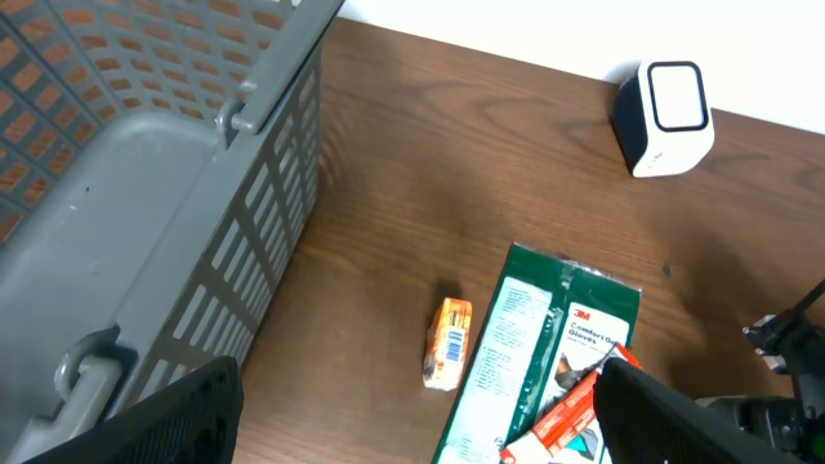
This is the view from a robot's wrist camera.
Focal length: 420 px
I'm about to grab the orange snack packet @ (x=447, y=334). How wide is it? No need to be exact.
Approximately 3 centimeters
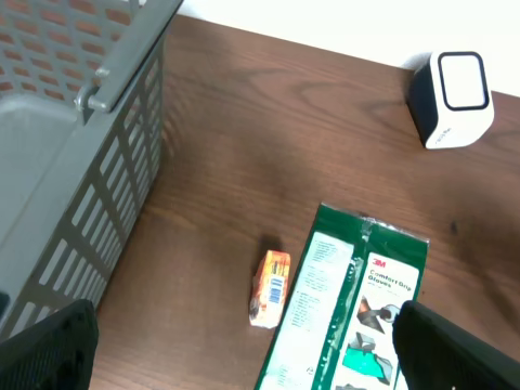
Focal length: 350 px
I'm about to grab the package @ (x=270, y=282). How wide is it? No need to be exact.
Approximately 3 centimeters
